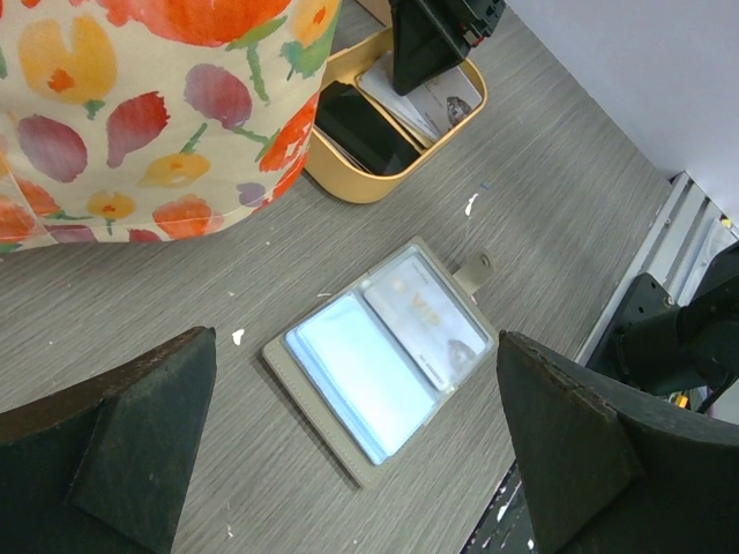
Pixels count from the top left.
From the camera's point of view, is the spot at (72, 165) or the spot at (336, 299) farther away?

the spot at (336, 299)

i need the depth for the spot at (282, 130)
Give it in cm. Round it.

20 cm

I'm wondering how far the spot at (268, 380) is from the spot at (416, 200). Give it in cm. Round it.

19 cm

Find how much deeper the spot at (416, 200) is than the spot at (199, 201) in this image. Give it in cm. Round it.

19 cm

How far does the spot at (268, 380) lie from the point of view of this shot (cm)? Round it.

30 cm

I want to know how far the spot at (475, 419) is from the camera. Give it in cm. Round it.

35 cm

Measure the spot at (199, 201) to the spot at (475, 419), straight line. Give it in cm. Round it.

24 cm

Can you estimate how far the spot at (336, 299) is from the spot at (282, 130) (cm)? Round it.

15 cm

